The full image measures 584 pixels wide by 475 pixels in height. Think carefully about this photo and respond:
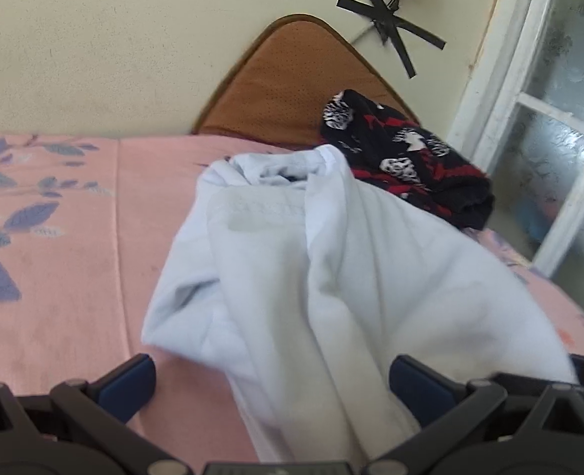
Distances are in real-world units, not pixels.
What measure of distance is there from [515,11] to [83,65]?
2.389 ft

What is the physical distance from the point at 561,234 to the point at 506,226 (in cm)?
14.7

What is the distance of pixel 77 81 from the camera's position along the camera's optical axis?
35.3cm

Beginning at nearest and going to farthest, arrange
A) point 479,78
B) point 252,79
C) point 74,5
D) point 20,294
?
point 20,294
point 74,5
point 252,79
point 479,78

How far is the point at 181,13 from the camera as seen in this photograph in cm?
36.9

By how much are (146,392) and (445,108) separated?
0.699 meters

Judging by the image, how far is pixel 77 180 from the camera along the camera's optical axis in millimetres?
284

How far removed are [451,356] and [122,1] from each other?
45.4 cm

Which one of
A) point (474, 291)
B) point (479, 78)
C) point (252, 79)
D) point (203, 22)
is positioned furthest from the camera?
point (479, 78)

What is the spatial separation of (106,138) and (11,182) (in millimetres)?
172

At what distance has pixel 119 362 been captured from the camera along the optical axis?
14.5 centimetres

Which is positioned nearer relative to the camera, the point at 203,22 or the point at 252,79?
the point at 203,22

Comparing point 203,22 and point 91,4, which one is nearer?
point 91,4

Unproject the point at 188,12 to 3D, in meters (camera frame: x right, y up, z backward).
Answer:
(-0.119, 0.271, -0.372)

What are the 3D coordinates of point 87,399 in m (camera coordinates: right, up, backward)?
(-0.050, -0.039, -0.074)

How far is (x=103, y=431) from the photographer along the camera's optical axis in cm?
6.3

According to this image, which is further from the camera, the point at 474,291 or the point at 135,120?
the point at 135,120

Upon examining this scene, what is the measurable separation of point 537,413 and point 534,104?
0.703 meters

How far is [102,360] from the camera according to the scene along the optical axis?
0.142 meters

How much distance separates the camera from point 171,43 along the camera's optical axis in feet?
1.264

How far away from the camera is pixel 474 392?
82mm

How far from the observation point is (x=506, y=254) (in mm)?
449

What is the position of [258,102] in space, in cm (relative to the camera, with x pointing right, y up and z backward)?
(-4.3, 17.6, -46.3)
